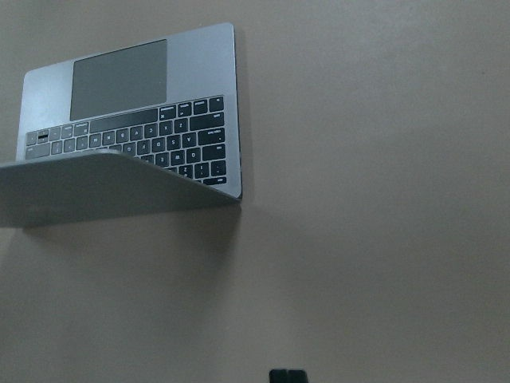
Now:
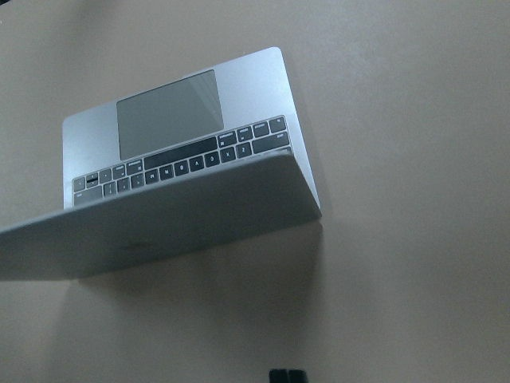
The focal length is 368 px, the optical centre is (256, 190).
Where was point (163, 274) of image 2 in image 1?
[95, 234]
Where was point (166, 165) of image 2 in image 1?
[109, 131]
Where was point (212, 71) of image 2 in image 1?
[164, 41]
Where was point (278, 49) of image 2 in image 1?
[231, 25]
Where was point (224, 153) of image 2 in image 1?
[162, 126]
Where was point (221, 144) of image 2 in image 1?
[161, 117]
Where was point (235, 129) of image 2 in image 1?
[176, 103]
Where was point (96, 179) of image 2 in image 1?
[46, 136]
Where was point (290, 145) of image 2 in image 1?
[224, 127]
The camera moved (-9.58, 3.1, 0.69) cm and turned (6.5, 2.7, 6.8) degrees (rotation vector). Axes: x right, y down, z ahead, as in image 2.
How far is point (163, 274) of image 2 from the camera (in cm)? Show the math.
In image 1: (95, 234)
Lens distortion: small
With the camera's turn undone = (95, 234) rotated by (-6.5, -2.7, -6.8) degrees = (79, 299)
Disparity in x = 79 - 163 = -84 px
Pixels from centre = 79 - 256 = -177 px
Depth = (focal length * move right - pixels from centre * move ahead) / disparity = (368 * (-9.58) - (-177) * 0.69) / (-84) = (-3525.44 - (-122.13)) / (-84) = -3403.31 / (-84) = 40.5 cm
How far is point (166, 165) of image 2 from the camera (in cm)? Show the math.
In image 1: (109, 131)
Lens distortion: small
With the camera's turn undone = (109, 131) rotated by (-6.5, -2.7, -6.8) degrees = (86, 191)
Disparity in x = 86 - 166 = -80 px
Pixels from centre = 86 - 256 = -170 px
Depth = (focal length * move right - pixels from centre * move ahead) / disparity = (368 * (-9.58) - (-170) * 0.69) / (-80) = (-3525.44 - (-117.3)) / (-80) = -3408.14 / (-80) = 42.6 cm
